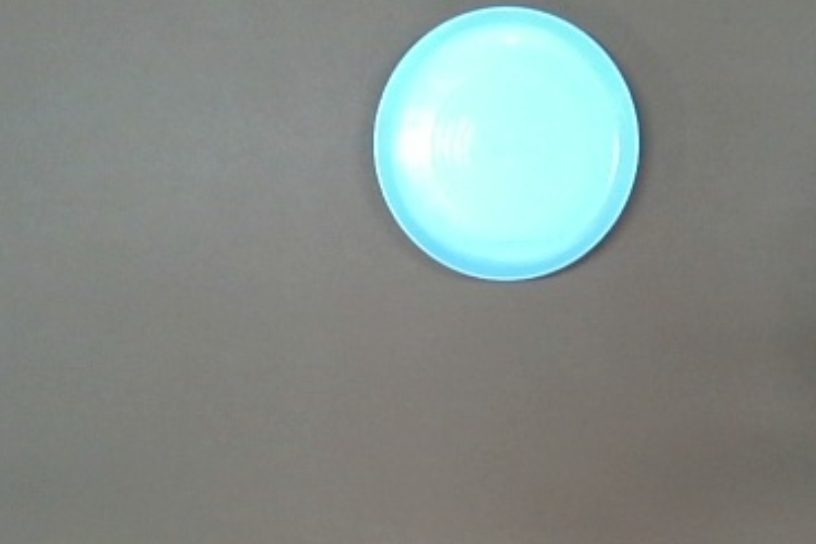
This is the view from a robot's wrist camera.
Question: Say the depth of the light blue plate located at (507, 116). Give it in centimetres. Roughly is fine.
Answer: 60

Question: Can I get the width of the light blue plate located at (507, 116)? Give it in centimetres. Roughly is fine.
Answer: 18

